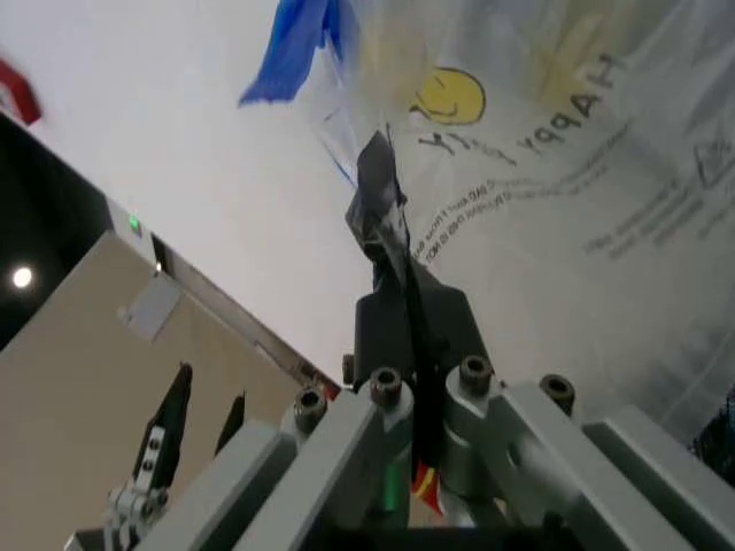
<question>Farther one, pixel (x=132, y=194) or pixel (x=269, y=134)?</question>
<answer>pixel (x=132, y=194)</answer>
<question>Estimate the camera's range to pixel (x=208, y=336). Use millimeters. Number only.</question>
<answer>2270</answer>
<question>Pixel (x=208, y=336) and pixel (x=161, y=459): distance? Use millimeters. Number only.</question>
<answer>2194</answer>
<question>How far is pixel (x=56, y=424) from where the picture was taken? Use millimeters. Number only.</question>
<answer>1867</answer>
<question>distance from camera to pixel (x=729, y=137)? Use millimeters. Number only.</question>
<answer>328</answer>
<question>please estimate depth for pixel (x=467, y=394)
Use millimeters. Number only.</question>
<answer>92</answer>
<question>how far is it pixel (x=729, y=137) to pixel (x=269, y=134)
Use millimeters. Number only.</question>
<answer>562</answer>
